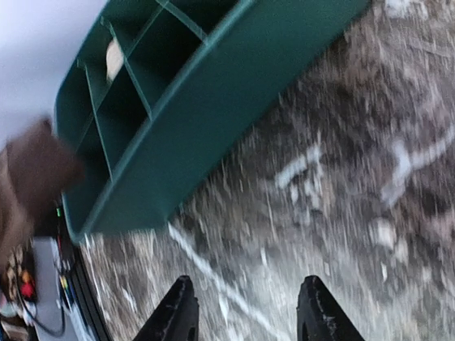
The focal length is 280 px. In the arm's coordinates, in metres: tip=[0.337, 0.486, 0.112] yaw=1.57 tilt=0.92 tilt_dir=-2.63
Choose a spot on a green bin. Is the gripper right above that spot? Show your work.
Green bin: pixel (208, 62)
Going straight down, the gripper lands at: (336, 265)
Error right in the image ≈ -0.035 m
Error up in the image ≈ 0.103 m
Image right, in the arm's axes = (cos(yaw), sin(yaw)) = (cos(1.57), sin(1.57)) = (0.001, 1.000)
Image up, in the arm's axes = (-sin(yaw), cos(yaw)) = (-1.000, 0.001)
Move = error right * image right + error up * image up = -0.035 * (0.001, 1.000) + 0.103 * (-1.000, 0.001) = (-0.103, -0.035) m
New position = tip + move = (0.337, 0.486) + (-0.103, -0.035) = (0.234, 0.451) m
Distance to move = sqrt((-0.103)^2 + (-0.035)^2) = 0.109 m
Lined up (within 0.02 m)? 0.109 >= 0.02, so no
